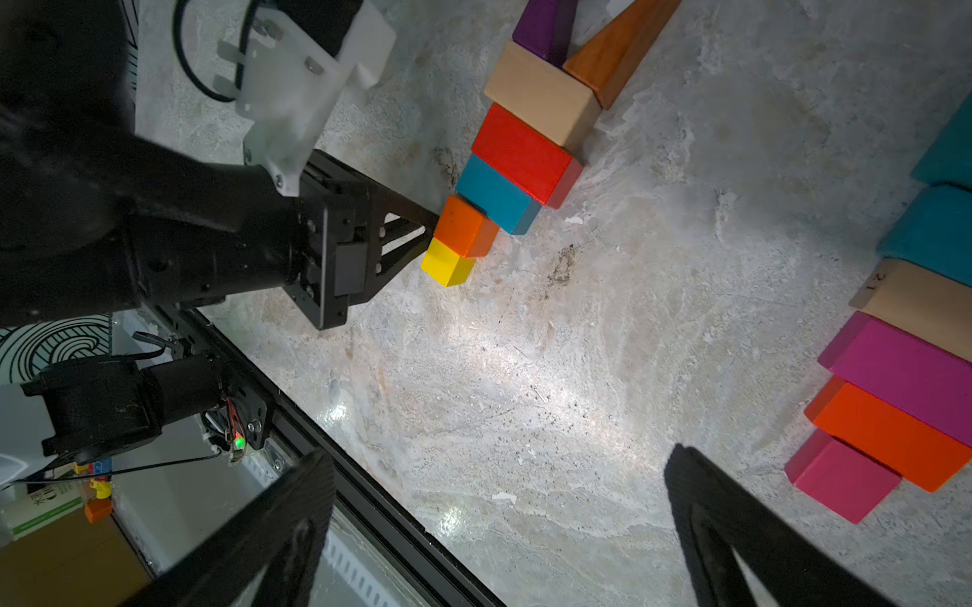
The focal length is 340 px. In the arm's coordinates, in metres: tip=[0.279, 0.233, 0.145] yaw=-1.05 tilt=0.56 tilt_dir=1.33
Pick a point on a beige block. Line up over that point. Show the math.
Beige block: at (538, 91)
Going straight down, the gripper lands at: (585, 365)
Gap right in the picture ~ -0.024 m
Gap up in the picture ~ 0.149 m
Picture right, in the arm's axes = (cos(yaw), sin(yaw)) = (cos(-1.05), sin(-1.05)) = (0.498, -0.867)
Picture up, in the arm's axes = (-sin(yaw), cos(yaw)) = (0.867, 0.498)
Move = gap right * picture right + gap up * picture up = -0.024 * (0.498, -0.867) + 0.149 * (0.867, 0.498) = (0.117, 0.095) m
New position = tip + move = (0.279, 0.233) + (0.117, 0.095) = (0.396, 0.328) m
Distance to move = sqrt(0.117**2 + 0.095**2) = 0.151 m
Lined up already (within 0.02 m)? 0.151 >= 0.02, so no
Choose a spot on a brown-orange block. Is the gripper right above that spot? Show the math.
Brown-orange block: at (463, 230)
Going straight down, the gripper lands at: (585, 365)
Gap right in the picture ~ -0.074 m
Gap up in the picture ~ 0.080 m
Picture right, in the arm's axes = (cos(yaw), sin(yaw)) = (cos(-1.05), sin(-1.05)) = (0.498, -0.867)
Picture up, in the arm's axes = (-sin(yaw), cos(yaw)) = (0.867, 0.498)
Move = gap right * picture right + gap up * picture up = -0.074 * (0.498, -0.867) + 0.080 * (0.867, 0.498) = (0.033, 0.104) m
New position = tip + move = (0.279, 0.233) + (0.033, 0.104) = (0.312, 0.337) m
Distance to move = sqrt(0.033**2 + 0.104**2) = 0.109 m
Lined up (within 0.02 m)? 0.109 >= 0.02, so no
